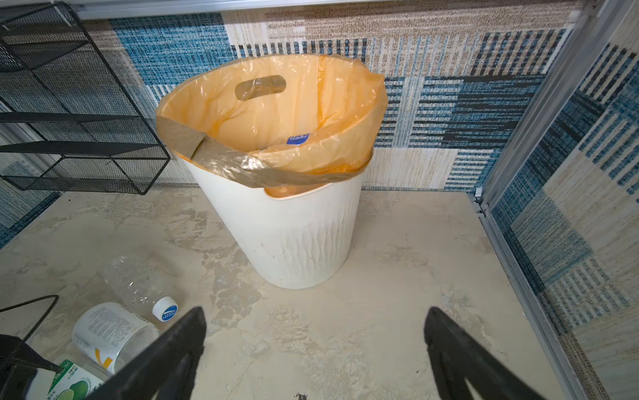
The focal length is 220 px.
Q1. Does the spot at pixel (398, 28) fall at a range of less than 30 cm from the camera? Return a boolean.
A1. false

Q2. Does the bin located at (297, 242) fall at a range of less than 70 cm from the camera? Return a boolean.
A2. true

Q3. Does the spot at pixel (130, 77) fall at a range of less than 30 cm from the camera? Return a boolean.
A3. false

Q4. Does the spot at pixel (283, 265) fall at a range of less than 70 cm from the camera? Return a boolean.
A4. true

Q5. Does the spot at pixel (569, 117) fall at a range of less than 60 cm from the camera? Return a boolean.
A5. true

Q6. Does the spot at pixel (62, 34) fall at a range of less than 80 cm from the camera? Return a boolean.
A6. true

